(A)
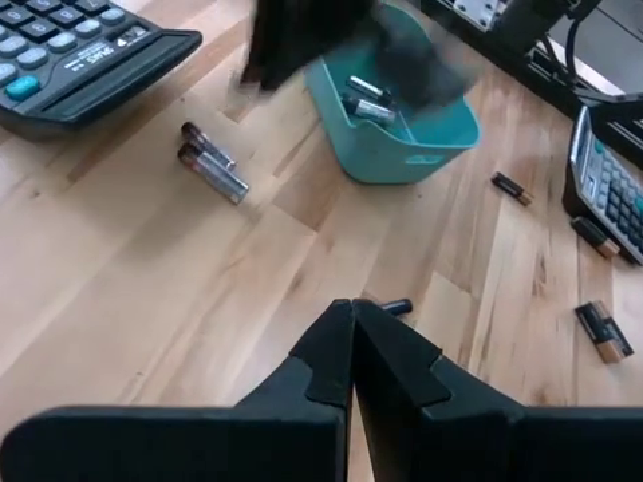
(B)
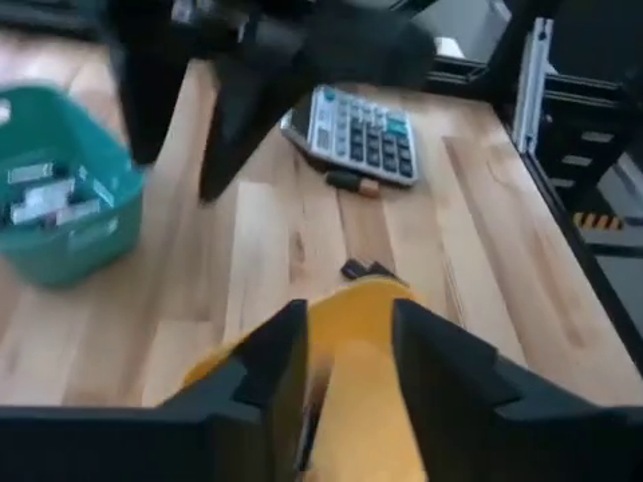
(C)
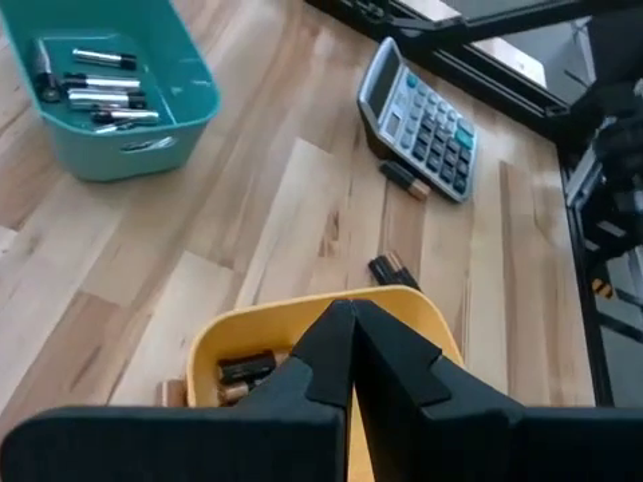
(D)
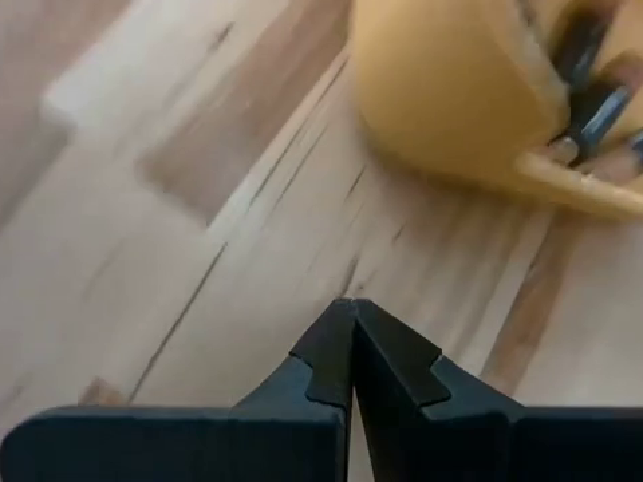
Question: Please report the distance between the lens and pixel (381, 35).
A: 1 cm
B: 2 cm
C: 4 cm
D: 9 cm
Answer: D

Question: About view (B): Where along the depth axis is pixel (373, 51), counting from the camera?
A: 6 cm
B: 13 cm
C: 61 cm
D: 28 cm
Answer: B

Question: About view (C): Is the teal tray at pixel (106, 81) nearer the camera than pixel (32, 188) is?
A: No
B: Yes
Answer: A

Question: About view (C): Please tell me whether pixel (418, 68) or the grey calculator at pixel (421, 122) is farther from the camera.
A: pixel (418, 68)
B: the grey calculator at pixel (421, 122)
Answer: A

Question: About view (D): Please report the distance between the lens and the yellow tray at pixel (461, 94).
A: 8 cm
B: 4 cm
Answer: A

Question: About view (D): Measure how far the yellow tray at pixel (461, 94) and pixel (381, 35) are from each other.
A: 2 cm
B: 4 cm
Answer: A

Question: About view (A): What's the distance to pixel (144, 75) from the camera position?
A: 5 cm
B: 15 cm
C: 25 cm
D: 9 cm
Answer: C

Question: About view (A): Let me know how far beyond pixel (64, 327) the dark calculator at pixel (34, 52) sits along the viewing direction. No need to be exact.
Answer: 3 cm

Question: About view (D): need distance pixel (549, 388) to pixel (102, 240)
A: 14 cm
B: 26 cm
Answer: A

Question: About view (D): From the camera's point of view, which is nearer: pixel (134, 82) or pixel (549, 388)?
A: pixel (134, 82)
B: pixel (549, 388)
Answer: A

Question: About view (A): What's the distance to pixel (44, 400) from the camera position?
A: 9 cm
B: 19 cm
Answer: B

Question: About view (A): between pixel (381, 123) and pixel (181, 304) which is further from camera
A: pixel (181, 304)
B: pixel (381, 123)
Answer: B

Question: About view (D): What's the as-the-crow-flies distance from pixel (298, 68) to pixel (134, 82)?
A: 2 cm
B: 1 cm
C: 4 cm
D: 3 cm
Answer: C

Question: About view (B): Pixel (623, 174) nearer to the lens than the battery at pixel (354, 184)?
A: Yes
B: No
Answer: B

